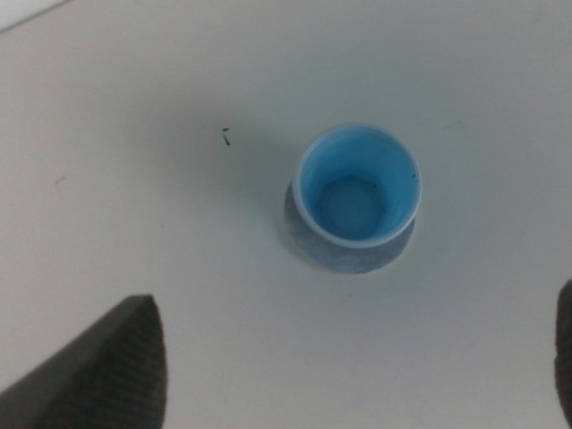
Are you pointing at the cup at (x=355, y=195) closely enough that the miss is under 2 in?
Nope

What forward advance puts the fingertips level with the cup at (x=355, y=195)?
0.303 m

